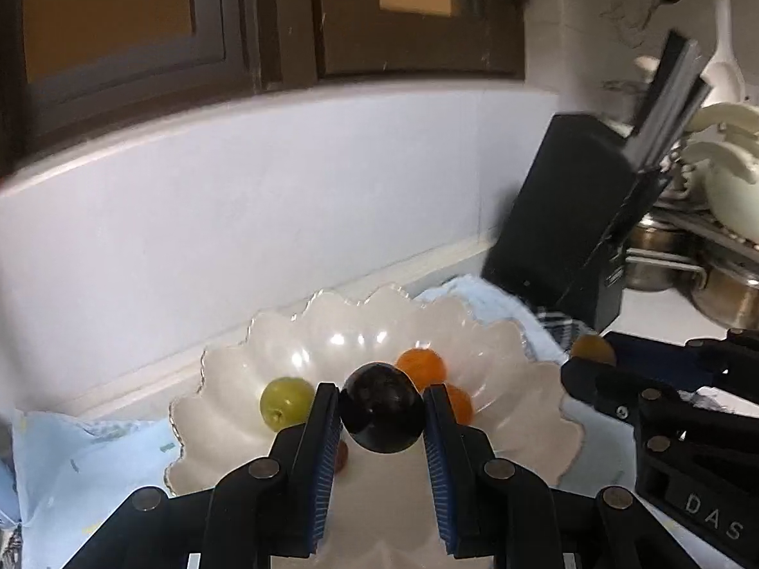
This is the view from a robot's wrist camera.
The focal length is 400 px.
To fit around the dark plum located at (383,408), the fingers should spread 25 mm.
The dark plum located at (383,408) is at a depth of 111 mm.
